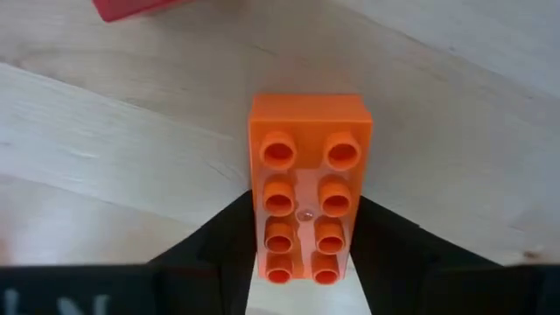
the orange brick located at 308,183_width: 3.2 centimetres
